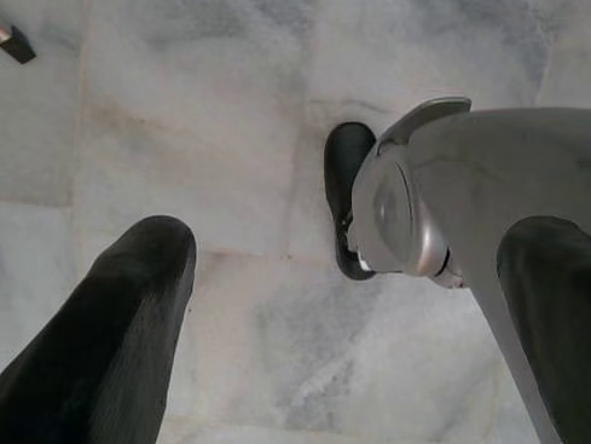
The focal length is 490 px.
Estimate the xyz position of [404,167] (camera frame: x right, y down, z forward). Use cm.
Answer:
(5.9, -2.9, 25.9)

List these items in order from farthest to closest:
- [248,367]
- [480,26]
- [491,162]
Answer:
[248,367], [480,26], [491,162]

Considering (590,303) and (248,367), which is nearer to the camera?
(590,303)

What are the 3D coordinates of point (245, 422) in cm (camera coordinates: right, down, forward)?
(-6.5, 26.8, 64.6)

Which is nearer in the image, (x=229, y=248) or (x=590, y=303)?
(x=590, y=303)

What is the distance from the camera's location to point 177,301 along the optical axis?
0.090 m

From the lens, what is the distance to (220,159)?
57.5 centimetres

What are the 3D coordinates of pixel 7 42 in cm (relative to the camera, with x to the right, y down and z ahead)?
(-31.0, -19.3, 53.1)

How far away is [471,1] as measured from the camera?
53.8 cm

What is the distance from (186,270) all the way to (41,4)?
572 mm

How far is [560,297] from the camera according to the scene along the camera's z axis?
7.7 centimetres

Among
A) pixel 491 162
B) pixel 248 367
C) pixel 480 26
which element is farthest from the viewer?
pixel 248 367

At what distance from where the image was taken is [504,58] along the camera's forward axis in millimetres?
550

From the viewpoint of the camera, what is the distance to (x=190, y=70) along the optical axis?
1.823 ft

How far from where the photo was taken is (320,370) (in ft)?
2.063

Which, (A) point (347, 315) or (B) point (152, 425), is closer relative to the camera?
(B) point (152, 425)

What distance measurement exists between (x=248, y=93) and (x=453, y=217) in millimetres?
414

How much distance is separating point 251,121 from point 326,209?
137 mm

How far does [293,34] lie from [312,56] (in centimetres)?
3.2

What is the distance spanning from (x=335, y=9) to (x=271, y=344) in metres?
0.410

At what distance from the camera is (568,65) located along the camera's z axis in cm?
55.1

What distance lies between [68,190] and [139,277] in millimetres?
567

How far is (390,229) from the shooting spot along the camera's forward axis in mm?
281
